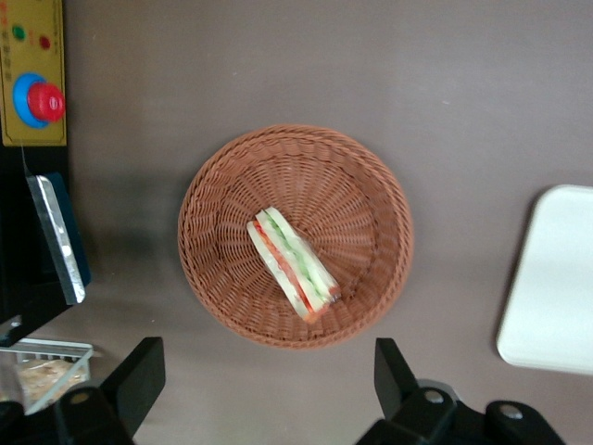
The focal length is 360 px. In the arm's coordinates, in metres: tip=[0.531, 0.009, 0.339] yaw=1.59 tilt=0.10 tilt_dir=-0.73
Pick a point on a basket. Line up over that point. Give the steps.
Basket: pixel (296, 237)
Going straight down, the gripper lands at: (304, 209)
Offset right in the image ≈ -0.008 m
Offset up in the image ≈ -0.026 m
Image right, in the arm's axes = (cos(yaw), sin(yaw)) = (cos(1.59), sin(1.59)) = (-0.019, 1.000)
Image up, in the arm's axes = (-sin(yaw), cos(yaw)) = (-1.000, -0.019)
Move = offset right * image right + offset up * image up = -0.008 * (-0.019, 1.000) + (-0.026) * (-1.000, -0.019) = (0.026, -0.008) m
Goal = tip + move = (0.531, 0.009) + (0.026, -0.008) = (0.557, 0.001) m
Distance to move = sqrt(0.026^2 + (-0.008)^2) = 0.027 m
Lined up already (within 0.02 m)? 0.027 >= 0.02, so no
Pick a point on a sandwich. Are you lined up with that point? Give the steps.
Sandwich: pixel (292, 263)
Going straight down, the gripper lands at: (304, 209)
Offset right in the image ≈ -0.012 m
Offset up in the image ≈ -0.051 m
Image right, in the arm's axes = (cos(yaw), sin(yaw)) = (cos(1.59), sin(1.59)) = (-0.019, 1.000)
Image up, in the arm's axes = (-sin(yaw), cos(yaw)) = (-1.000, -0.019)
Move = offset right * image right + offset up * image up = -0.012 * (-0.019, 1.000) + (-0.051) * (-1.000, -0.019) = (0.051, -0.011) m
Goal = tip + move = (0.531, 0.009) + (0.051, -0.011) = (0.582, -0.002) m
Distance to move = sqrt(0.051^2 + (-0.011)^2) = 0.052 m
Lined up (within 0.02 m)? 0.052 >= 0.02, so no
